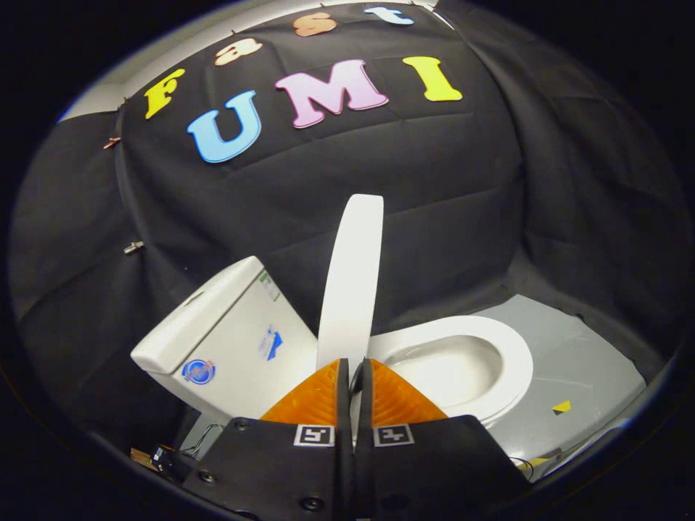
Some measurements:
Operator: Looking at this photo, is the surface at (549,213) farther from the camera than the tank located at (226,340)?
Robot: Yep.
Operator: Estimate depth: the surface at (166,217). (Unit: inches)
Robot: 31.6
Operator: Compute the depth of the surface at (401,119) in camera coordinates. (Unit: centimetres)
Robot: 65.9
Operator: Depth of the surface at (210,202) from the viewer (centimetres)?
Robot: 76.9
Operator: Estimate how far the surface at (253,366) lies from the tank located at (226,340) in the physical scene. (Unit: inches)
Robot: 2.8
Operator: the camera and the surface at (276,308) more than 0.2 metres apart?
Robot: Yep.
